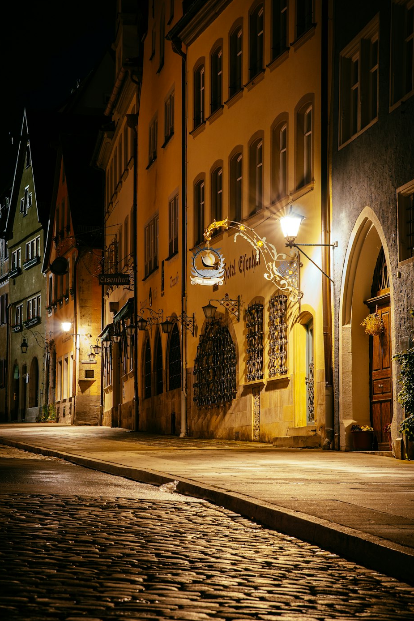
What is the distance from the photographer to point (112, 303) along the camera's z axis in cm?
4151

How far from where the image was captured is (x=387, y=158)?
55.8ft

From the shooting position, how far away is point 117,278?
3654 cm

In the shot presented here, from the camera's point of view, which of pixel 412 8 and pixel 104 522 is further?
pixel 412 8

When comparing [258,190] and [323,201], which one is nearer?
[323,201]

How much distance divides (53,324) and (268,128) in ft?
102

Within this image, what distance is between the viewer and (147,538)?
8248mm

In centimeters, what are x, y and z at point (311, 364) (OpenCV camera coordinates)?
(202, 104, 2029)

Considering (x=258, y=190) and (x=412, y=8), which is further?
(x=258, y=190)

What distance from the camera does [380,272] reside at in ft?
60.1

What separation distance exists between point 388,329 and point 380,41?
4794 millimetres

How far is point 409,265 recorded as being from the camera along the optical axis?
1599 centimetres

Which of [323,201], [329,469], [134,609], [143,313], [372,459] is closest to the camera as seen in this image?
[134,609]

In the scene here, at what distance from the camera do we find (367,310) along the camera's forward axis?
1865 cm

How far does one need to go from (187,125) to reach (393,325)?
13765mm

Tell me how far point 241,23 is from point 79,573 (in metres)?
20.4

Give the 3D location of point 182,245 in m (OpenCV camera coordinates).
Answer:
(-0.66, -1.78, 28.64)

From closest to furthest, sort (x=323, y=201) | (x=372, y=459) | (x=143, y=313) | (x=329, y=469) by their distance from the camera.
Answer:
1. (x=329, y=469)
2. (x=372, y=459)
3. (x=323, y=201)
4. (x=143, y=313)

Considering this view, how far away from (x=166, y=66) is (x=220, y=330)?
395 inches

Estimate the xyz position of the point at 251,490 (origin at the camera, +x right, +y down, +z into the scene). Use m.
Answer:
(0.46, 1.84, 10.80)

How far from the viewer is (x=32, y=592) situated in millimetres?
5820

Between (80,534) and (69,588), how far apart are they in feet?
7.63

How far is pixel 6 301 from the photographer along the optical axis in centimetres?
6270
